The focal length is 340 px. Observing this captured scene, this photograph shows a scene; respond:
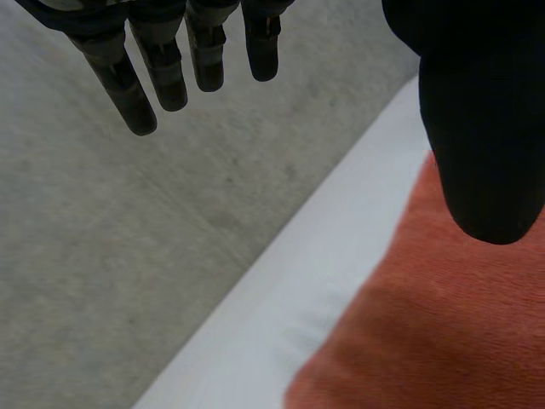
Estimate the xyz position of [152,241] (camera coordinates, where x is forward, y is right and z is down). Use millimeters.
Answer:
(604, -218, 62)

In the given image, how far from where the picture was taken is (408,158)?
0.476m

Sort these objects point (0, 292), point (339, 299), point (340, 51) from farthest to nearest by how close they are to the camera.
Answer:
point (340, 51)
point (0, 292)
point (339, 299)

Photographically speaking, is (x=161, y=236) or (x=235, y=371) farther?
(x=161, y=236)

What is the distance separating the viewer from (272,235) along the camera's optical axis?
692 mm

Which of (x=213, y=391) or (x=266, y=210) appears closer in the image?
(x=213, y=391)

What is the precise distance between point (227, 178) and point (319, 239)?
0.258 m

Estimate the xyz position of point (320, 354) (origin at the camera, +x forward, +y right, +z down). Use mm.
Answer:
(292, 41, 129)

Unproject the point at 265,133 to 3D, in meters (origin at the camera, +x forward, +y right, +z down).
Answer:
(0.711, -0.017, -0.157)

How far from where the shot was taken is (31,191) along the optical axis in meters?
0.541

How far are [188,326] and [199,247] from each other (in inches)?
5.73

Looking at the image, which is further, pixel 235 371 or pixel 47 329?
pixel 47 329

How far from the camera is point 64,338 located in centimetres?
53.6

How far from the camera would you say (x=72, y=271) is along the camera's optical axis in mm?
551

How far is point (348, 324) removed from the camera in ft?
0.965

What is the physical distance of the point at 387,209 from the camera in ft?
1.335

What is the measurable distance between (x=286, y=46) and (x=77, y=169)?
508mm

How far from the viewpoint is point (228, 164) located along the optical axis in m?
0.673

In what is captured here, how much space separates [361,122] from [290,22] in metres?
0.283

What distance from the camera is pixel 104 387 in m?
0.550

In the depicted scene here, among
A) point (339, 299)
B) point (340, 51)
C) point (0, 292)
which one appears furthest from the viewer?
point (340, 51)

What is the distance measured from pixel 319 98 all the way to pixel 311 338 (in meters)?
0.594
